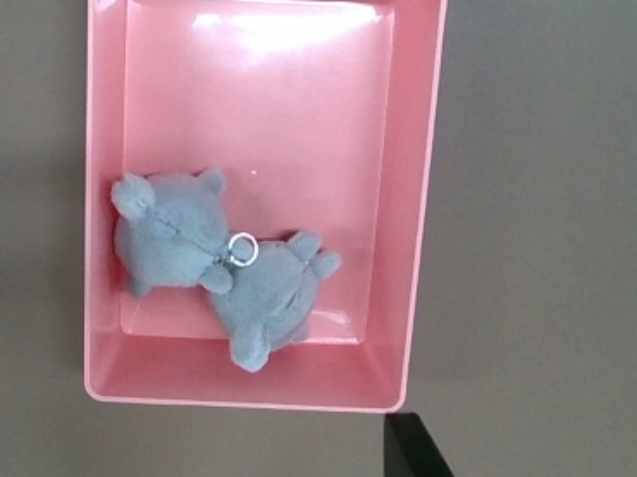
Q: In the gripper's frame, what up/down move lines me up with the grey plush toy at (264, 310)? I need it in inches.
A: down 3.1 inches
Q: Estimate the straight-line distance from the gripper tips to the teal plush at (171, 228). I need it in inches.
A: approx. 13.4 inches
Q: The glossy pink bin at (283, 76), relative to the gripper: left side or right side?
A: right
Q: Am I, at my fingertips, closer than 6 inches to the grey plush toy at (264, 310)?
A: no
